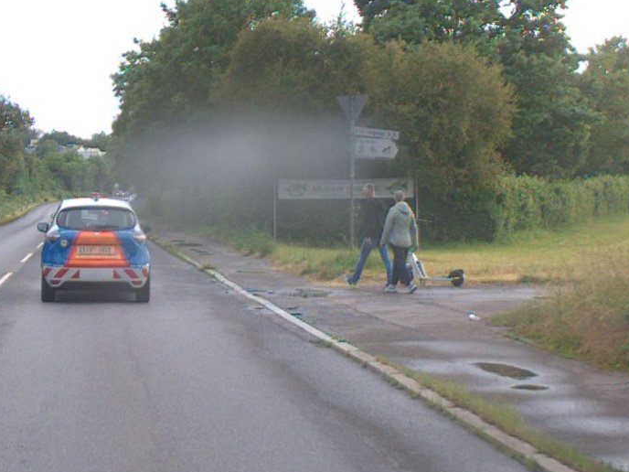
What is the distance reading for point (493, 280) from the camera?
86.9 ft

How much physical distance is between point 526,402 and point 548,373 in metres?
1.69

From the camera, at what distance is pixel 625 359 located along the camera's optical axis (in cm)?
1374

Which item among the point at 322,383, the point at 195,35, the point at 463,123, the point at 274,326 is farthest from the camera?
the point at 195,35

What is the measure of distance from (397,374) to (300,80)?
3838cm

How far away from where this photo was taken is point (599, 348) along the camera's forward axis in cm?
1439

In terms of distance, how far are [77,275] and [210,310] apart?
213cm

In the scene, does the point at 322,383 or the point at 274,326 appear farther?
the point at 274,326

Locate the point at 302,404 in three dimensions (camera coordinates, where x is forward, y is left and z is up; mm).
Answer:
(11346, 99, -1221)

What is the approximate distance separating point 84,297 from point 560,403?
1284 cm

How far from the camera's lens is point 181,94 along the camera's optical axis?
253 feet

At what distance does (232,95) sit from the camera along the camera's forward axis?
54.3 m

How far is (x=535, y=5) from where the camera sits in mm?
69995

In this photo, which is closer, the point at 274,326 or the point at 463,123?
the point at 274,326

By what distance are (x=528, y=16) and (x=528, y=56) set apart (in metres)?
4.12

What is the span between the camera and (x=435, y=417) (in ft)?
35.5

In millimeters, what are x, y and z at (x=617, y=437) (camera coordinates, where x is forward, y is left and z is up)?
(9858, -1929, -1235)

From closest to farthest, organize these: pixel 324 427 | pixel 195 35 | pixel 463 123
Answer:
1. pixel 324 427
2. pixel 463 123
3. pixel 195 35

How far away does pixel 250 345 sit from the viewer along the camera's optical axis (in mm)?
16005

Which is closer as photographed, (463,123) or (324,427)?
(324,427)

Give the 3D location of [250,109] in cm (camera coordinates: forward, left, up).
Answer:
(5144, 225, 419)

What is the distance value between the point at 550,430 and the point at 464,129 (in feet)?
138

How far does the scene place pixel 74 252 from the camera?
852 inches
